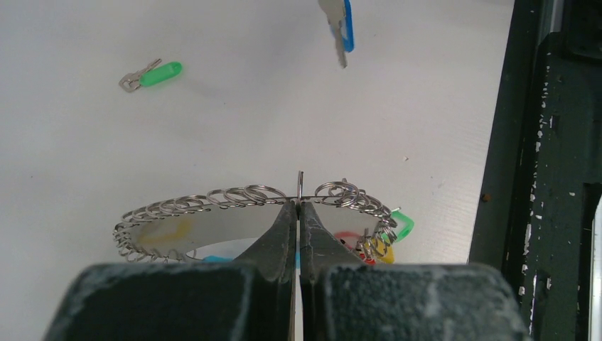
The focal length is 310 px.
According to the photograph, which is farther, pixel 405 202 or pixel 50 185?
pixel 50 185

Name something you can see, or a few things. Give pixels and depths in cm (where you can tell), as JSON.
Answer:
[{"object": "keyring", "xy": [233, 194]}, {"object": "table", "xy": [426, 142], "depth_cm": 29.1}]

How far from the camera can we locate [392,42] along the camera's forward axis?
0.340m

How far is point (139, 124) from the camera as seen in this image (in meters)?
0.319

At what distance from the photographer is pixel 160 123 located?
31.8 centimetres

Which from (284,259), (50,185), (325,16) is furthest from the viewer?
(325,16)

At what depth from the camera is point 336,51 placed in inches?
13.37

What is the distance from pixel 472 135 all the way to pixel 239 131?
0.227 metres

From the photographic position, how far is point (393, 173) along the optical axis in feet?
0.922

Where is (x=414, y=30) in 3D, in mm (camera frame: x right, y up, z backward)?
(129, 159, -345)

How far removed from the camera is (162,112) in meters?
0.323

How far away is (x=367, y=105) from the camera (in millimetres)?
310

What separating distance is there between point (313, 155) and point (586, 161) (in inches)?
9.67

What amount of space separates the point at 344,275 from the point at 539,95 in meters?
0.371

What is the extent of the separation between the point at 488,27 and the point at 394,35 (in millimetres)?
106

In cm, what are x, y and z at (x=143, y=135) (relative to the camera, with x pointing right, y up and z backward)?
(-16.2, 3.6, -31.4)

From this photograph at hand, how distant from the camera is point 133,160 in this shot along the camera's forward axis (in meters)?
0.303

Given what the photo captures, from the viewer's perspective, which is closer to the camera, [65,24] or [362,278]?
[362,278]
